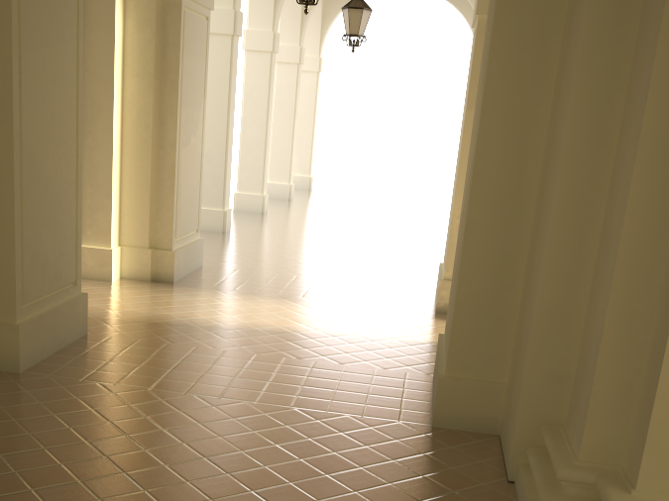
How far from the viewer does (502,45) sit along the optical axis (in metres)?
6.48

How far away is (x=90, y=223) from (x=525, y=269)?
6.58 meters

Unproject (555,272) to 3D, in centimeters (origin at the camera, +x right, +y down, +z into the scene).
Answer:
(141, 15, 565)

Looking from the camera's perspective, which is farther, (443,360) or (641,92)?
(443,360)

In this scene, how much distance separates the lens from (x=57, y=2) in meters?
7.66

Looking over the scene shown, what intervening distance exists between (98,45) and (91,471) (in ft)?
22.8

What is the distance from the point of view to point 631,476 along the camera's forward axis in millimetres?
4771

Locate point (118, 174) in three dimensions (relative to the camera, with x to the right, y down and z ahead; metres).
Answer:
(-2.80, -0.97, 11.39)

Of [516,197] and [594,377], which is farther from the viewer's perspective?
[516,197]

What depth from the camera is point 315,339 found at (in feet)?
30.6

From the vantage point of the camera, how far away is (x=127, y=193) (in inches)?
453

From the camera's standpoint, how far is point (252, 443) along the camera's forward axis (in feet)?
20.1

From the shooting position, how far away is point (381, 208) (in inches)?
959

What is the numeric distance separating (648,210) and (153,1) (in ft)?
26.1

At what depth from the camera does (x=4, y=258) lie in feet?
23.4

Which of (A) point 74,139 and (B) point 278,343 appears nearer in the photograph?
(A) point 74,139

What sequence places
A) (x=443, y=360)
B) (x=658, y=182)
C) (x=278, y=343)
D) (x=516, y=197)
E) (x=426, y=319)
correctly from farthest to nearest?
(x=426, y=319) > (x=278, y=343) > (x=443, y=360) > (x=516, y=197) > (x=658, y=182)

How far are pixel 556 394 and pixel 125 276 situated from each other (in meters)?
7.30

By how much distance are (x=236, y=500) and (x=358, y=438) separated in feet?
4.95

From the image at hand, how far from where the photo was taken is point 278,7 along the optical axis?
65.7 feet

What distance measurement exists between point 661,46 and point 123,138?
803 centimetres

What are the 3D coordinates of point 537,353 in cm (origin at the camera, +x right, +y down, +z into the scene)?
(133, 68, 573)

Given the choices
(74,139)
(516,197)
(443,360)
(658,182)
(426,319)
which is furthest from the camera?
(426,319)
